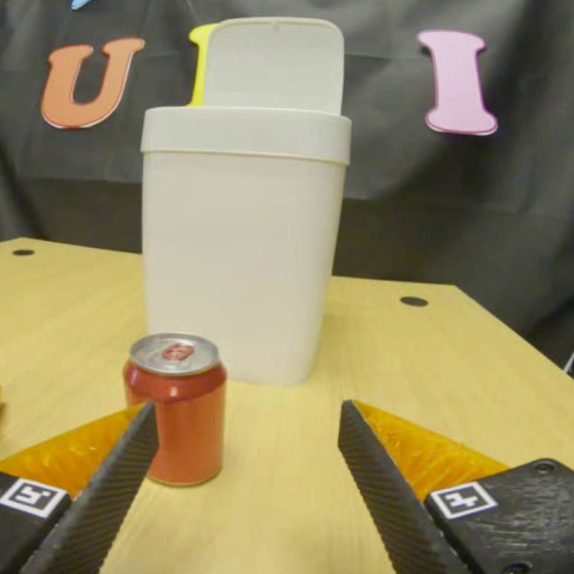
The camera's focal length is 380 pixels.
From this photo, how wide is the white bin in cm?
18.1 centimeters
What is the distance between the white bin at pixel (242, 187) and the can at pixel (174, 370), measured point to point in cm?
18.9 centimeters
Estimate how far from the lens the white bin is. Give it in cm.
32.5 centimeters
